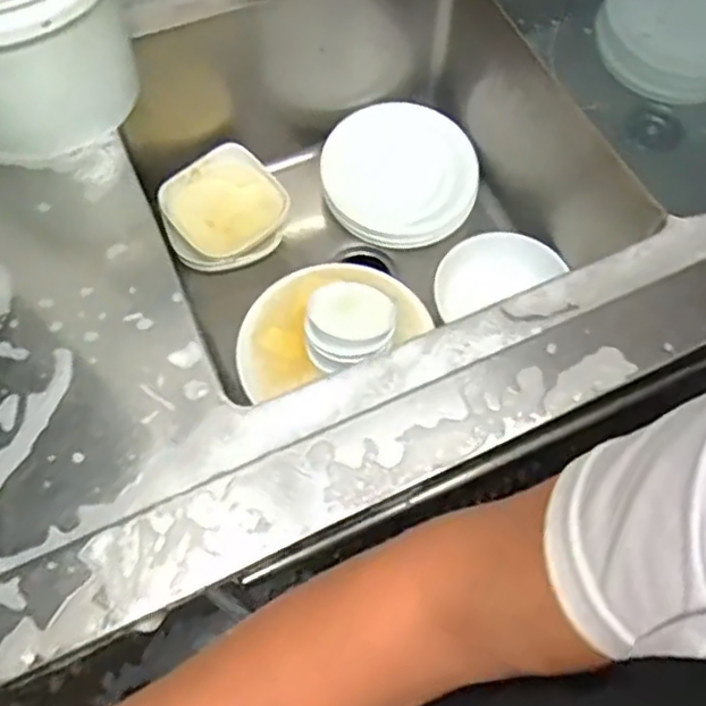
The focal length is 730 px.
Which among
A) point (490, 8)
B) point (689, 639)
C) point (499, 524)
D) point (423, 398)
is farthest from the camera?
point (490, 8)

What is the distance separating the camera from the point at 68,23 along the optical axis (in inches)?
25.16

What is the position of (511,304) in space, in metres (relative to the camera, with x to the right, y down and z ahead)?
(0.155, -0.048, 0.705)

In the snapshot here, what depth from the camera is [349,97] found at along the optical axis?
1.131m

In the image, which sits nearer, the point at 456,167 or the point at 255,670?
the point at 255,670

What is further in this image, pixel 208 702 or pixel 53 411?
pixel 53 411

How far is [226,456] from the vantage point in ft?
2.082

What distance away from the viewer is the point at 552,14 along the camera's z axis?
1040mm

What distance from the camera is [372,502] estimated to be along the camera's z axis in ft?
1.973

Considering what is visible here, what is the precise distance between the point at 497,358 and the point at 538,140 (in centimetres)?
42.7

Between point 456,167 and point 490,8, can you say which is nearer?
point 490,8

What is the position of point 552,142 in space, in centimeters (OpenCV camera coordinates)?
(25.8, -27.2, 91.4)

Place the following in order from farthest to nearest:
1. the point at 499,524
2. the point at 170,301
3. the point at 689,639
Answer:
the point at 170,301 > the point at 499,524 > the point at 689,639

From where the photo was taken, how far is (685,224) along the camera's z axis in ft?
2.430

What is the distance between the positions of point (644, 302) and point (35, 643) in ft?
1.898

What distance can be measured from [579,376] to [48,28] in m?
0.554

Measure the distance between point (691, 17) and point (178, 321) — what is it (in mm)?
891

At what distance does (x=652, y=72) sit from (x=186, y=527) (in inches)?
35.14

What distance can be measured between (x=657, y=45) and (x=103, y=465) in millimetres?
919

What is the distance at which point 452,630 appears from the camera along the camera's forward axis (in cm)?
35.4

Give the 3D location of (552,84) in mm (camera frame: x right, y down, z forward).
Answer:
(247, -332, 869)

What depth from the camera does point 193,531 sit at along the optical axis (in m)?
0.591

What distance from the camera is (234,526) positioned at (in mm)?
591
